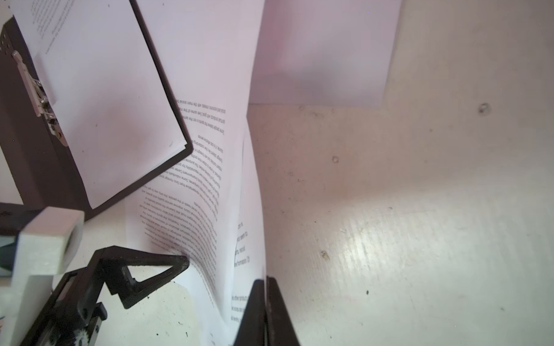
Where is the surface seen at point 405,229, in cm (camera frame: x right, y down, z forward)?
(8.2, 3.4, 13.7)

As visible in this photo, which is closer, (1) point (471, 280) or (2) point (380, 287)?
(1) point (471, 280)

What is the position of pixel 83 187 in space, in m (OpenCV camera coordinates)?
(-0.284, 0.020, 0.279)

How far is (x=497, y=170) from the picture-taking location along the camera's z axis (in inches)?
4.57

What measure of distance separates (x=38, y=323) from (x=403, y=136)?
28.4cm

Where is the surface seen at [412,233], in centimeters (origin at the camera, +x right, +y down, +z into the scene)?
(8.5, 3.6, 13.6)

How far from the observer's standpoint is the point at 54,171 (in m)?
0.30

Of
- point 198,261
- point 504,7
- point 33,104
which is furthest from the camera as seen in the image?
point 33,104

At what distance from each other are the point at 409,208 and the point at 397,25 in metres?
0.10

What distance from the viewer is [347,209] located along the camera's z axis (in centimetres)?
14.8

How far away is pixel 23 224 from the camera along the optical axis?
0.376ft

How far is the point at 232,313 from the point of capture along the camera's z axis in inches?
6.45

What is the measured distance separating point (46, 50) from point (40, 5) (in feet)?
0.17

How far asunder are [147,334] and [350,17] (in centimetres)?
41.9

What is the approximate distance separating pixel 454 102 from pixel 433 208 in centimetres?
5.7

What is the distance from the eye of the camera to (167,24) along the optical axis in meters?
0.18

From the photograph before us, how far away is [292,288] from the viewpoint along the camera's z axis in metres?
0.18

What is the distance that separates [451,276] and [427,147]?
7.6cm

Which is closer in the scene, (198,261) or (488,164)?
(488,164)

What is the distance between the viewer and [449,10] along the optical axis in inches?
4.41

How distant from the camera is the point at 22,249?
0.352 ft

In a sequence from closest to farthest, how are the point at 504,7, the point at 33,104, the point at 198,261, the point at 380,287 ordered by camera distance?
the point at 504,7 → the point at 380,287 → the point at 198,261 → the point at 33,104

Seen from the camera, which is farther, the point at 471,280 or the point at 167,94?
the point at 167,94
